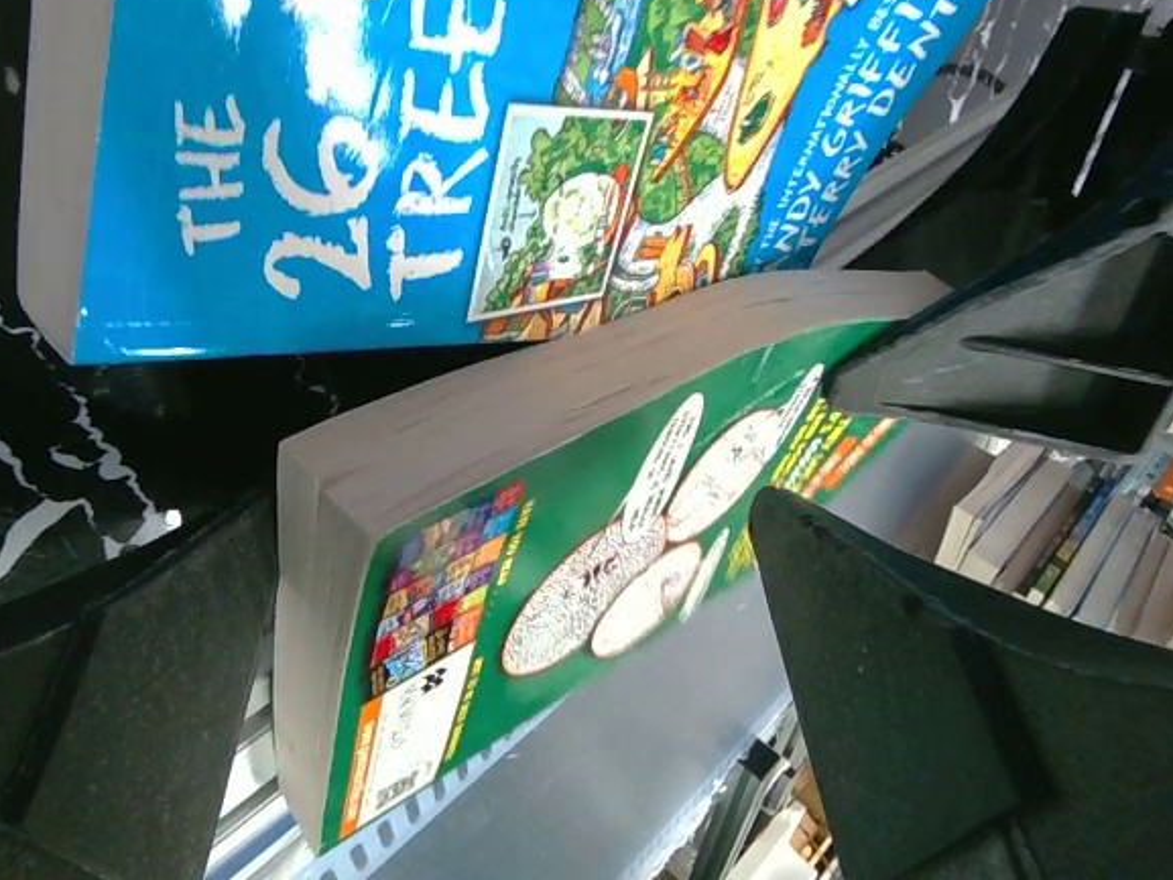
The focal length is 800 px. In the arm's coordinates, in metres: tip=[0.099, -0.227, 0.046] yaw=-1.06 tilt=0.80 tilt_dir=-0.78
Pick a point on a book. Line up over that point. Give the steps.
Book: pixel (499, 525)
Where the gripper would land: (525, 502)
Gap right in the image ≈ -0.008 m
Gap up in the image ≈ 0.001 m
Image right, in the arm's axes = (cos(yaw), sin(yaw)) = (cos(-1.06), sin(-1.06)) = (0.489, -0.872)
Image up, in the arm's axes = (-sin(yaw), cos(yaw)) = (0.872, 0.489)
Move = gap right × image right + gap up × image up = -0.008 × (0.489, -0.872) + 0.001 × (0.872, 0.489) = (-0.003, 0.007) m
New position = tip + move = (0.099, -0.227) + (-0.003, 0.007) = (0.096, -0.220) m
Length of the move = √((-0.003)² + 0.007²) = 0.008 m
Lined up already (within 0.02 m)? 0.008 < 0.02, so yes
